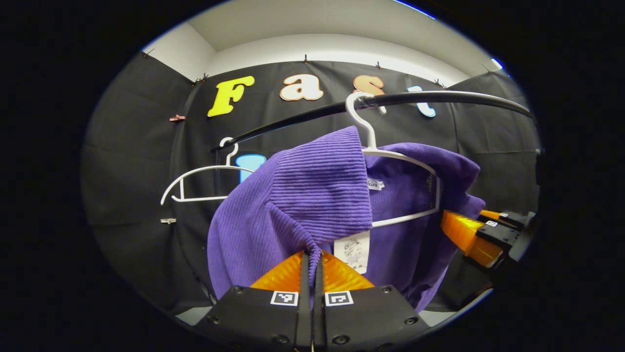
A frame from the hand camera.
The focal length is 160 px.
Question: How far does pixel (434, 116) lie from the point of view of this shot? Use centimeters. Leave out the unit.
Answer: 70.8

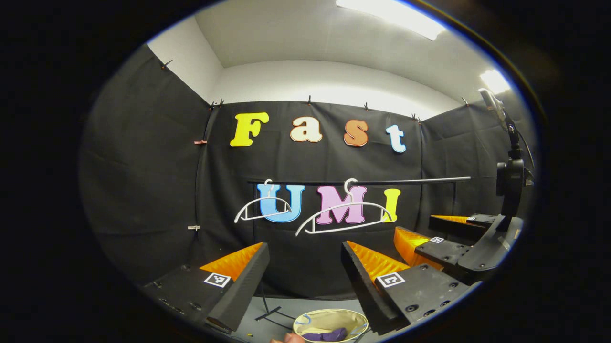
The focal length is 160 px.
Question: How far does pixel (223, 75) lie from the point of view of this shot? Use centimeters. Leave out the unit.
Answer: 147.5

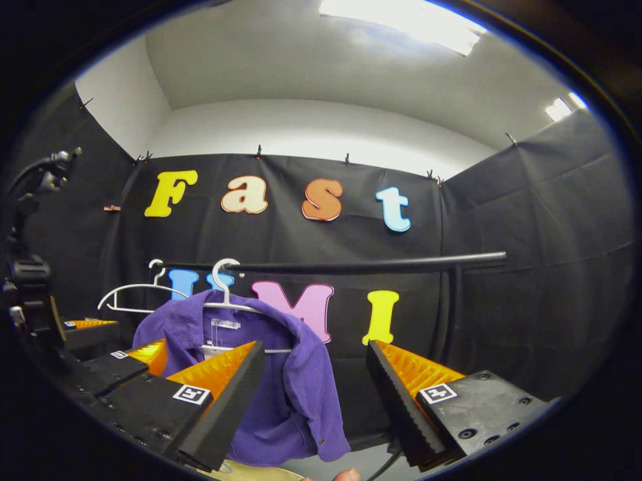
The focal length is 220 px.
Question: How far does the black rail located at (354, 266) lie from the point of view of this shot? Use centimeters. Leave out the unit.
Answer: 25.7

